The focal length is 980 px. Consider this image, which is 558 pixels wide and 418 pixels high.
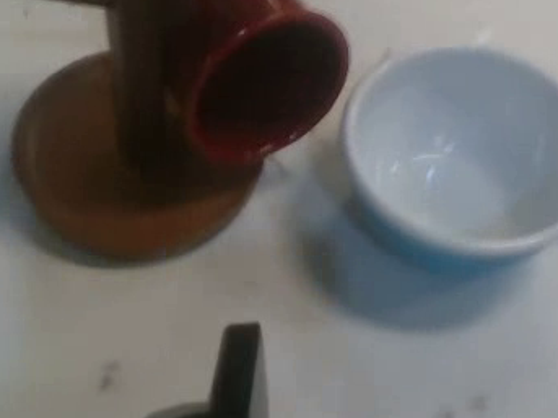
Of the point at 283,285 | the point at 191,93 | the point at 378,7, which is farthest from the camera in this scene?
the point at 378,7

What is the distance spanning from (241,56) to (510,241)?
0.20 meters

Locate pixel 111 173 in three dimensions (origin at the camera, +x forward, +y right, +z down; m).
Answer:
(0.574, -0.097, -0.021)

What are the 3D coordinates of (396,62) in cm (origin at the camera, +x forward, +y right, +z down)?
(57.3, 6.9, -8.6)

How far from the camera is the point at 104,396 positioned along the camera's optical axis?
0.52m

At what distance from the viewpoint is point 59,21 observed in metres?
0.66

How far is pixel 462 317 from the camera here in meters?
0.56

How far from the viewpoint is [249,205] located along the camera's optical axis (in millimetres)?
589

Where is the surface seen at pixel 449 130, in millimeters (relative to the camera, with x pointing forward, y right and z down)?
(605, 106, -48)

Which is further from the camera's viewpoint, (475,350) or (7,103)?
(7,103)

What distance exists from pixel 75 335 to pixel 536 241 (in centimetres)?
24.8

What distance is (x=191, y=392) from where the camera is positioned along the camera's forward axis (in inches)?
20.50

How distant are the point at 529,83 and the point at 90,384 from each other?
30.2cm

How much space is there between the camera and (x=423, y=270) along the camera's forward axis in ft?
1.88

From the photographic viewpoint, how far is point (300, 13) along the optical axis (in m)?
0.49

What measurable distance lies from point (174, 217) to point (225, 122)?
61 millimetres

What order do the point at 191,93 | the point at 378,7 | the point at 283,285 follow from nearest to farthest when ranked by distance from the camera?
the point at 191,93
the point at 283,285
the point at 378,7

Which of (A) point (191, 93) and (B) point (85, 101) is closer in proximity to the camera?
(A) point (191, 93)

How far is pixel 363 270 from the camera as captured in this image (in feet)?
1.87

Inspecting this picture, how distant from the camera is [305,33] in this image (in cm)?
53.8

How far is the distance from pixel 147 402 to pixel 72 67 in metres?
0.22

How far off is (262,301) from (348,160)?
0.10 meters
